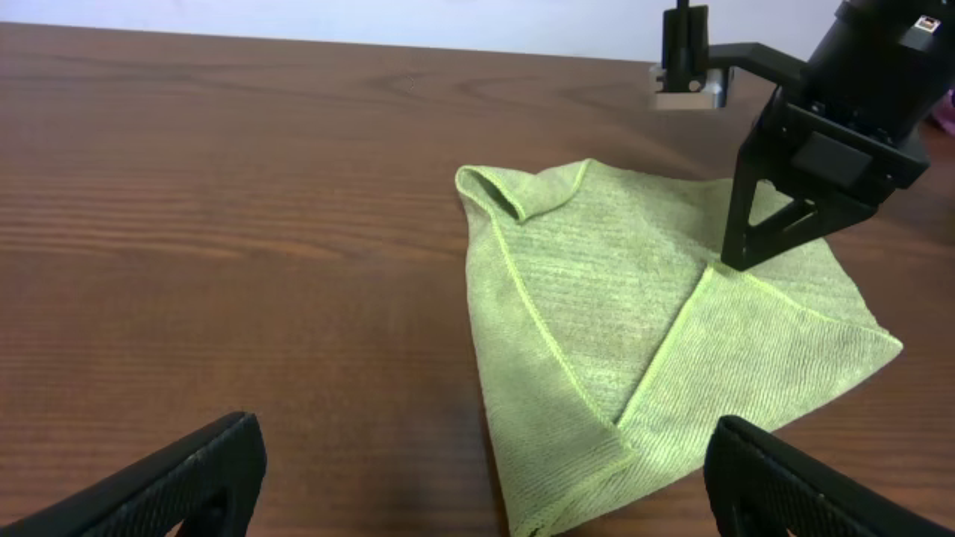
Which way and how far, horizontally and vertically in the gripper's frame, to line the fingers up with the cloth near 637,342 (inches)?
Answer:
right by 3.7 inches and down by 3.7 inches
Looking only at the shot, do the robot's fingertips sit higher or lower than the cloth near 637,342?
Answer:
lower
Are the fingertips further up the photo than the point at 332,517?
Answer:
yes
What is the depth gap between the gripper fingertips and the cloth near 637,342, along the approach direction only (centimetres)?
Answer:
16.9 centimetres
